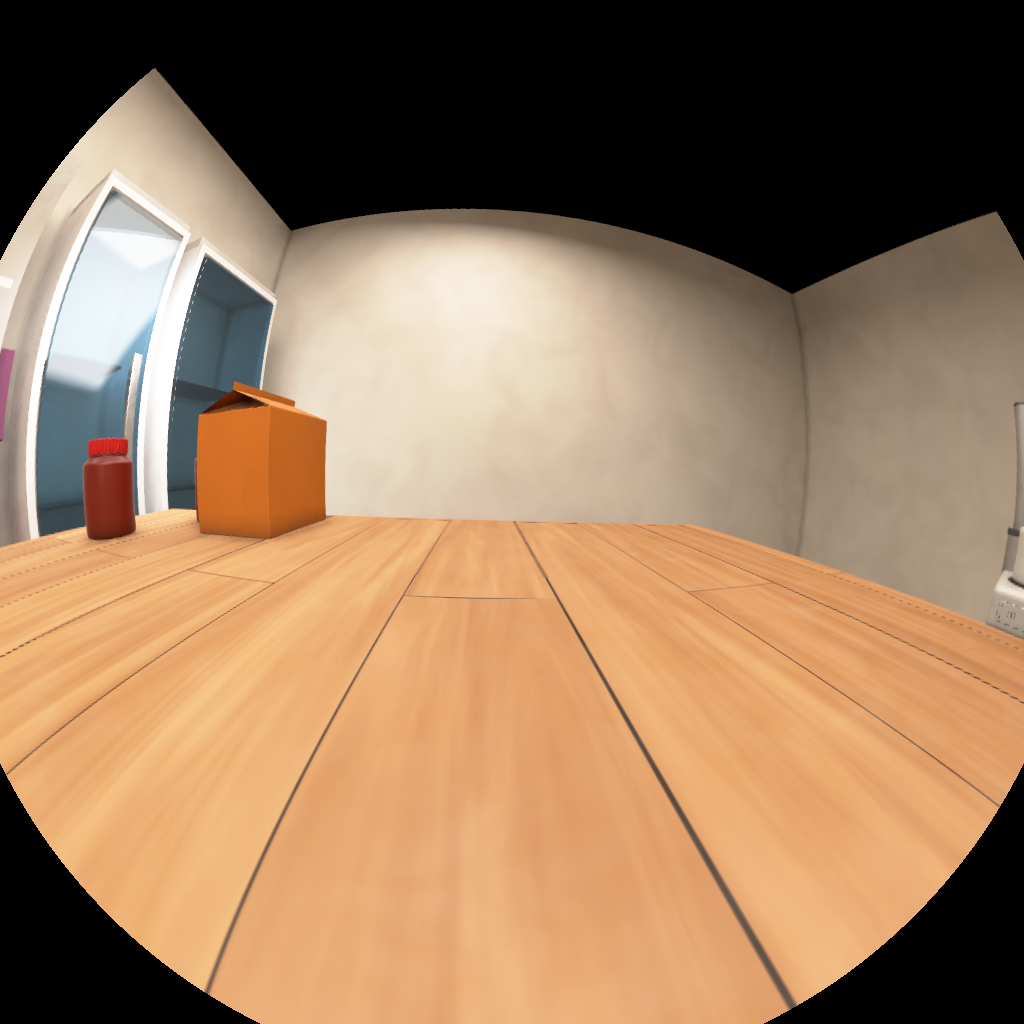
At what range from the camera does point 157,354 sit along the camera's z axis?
30.76 inches

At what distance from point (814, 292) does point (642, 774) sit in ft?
12.740

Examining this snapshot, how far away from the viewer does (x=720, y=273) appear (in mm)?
2041

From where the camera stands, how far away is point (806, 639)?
18.8 centimetres

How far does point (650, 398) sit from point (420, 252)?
1.915 metres

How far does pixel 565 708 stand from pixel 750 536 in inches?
115.04

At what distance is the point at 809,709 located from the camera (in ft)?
0.376

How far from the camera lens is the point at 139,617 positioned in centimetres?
14.9

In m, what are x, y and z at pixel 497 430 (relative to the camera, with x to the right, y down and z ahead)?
(-0.090, -0.504, 2.084)

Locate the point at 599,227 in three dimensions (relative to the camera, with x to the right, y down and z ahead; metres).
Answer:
(0.667, -2.168, 1.931)

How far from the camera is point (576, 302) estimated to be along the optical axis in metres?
2.009

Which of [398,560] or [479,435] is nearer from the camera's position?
[398,560]

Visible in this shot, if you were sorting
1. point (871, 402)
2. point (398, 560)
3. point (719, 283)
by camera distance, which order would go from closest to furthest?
1. point (398, 560)
2. point (871, 402)
3. point (719, 283)

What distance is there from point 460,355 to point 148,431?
1797mm

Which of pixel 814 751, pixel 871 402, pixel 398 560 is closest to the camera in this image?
pixel 814 751

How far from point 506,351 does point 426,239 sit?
109.5cm

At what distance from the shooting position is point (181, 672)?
11.7 centimetres

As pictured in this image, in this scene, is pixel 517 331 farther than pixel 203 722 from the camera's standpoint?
Yes

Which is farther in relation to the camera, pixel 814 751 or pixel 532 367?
pixel 532 367

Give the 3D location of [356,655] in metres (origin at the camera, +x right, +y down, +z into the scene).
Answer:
(-0.096, 0.089, 0.185)

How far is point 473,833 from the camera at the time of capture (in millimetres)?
77

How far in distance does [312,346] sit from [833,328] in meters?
4.194

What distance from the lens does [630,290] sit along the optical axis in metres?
2.020
